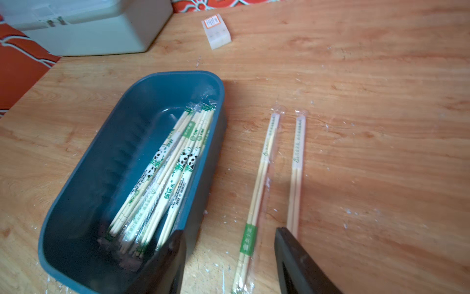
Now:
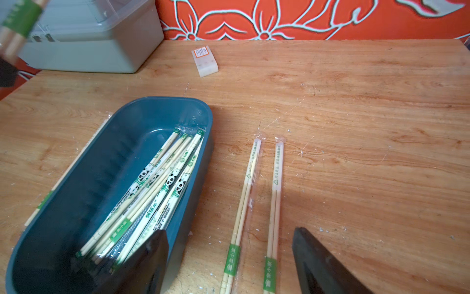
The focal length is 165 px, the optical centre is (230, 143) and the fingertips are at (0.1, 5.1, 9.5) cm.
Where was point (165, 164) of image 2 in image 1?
[178, 143]
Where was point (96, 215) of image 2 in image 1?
[116, 193]
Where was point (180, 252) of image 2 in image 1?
[196, 231]
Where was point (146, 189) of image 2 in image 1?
[162, 169]
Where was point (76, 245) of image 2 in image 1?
[100, 220]
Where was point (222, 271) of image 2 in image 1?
[238, 251]
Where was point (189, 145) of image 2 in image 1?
[200, 123]
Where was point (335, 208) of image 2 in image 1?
[367, 188]
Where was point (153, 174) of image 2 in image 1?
[167, 154]
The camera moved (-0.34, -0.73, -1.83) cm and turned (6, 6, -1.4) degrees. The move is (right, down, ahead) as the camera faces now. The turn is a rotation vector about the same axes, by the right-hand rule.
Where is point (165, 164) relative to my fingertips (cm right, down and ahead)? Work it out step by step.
Same point in image 1: (178, 143)
Lens distortion: small
With the camera's turn undone = (178, 143) rotated by (-6, -6, 1.4) degrees = (158, 159)
Disparity in x = 158 - 165 = -7 px, too small to triangulate
Depth by eye ≈ 26.4 cm
Right of the camera ≈ -10.4 cm
Down from the camera ≈ 3.1 cm
Offset = (right, down, depth) - fingertips = (-10.4, 3.1, 26.4) - (0.1, 5.1, 9.5) = (-10.5, -2.0, 16.9) cm
Between the fingers? no
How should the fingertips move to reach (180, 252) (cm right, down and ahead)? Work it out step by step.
Same point in image 1: (196, 231)
Lens distortion: small
With the camera's turn undone = (196, 231) rotated by (-6, -6, 1.4) degrees = (172, 257)
Disparity in x = 172 - 180 = -8 px, too small to triangulate
Depth by eye ≈ 18.7 cm
Right of the camera ≈ -5.6 cm
Down from the camera ≈ 11.6 cm
Offset = (right, down, depth) - fingertips = (-5.6, 11.6, 18.7) - (0.1, 5.1, 9.5) = (-5.7, 6.5, 9.2) cm
Between the fingers? no
